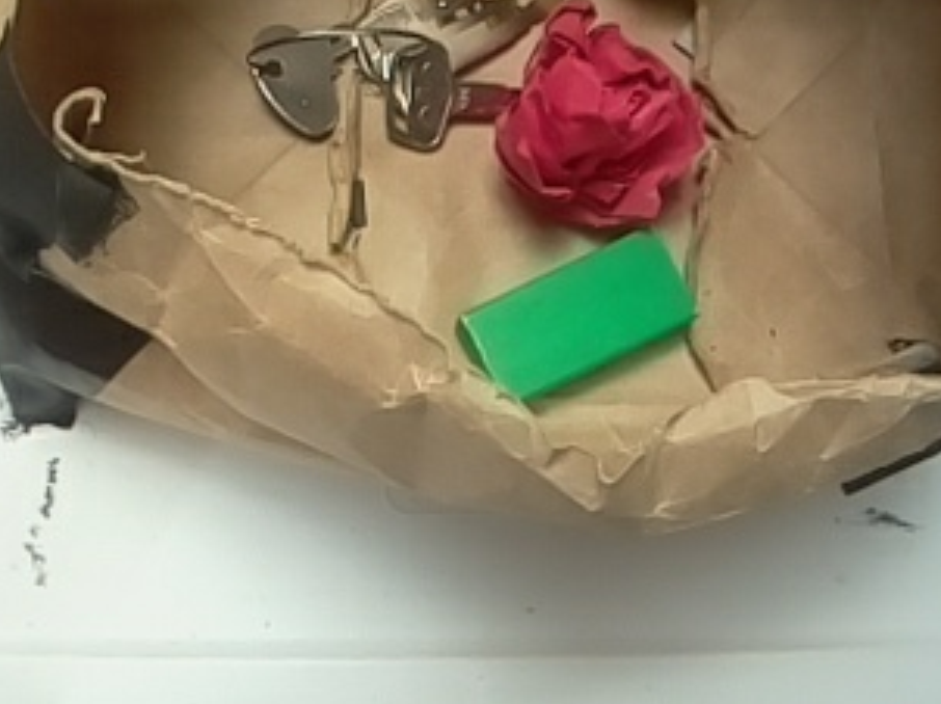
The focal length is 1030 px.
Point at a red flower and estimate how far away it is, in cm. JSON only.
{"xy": [602, 129], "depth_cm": 25.3}
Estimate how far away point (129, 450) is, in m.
0.292
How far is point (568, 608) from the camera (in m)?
0.285
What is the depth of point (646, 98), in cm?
25.9
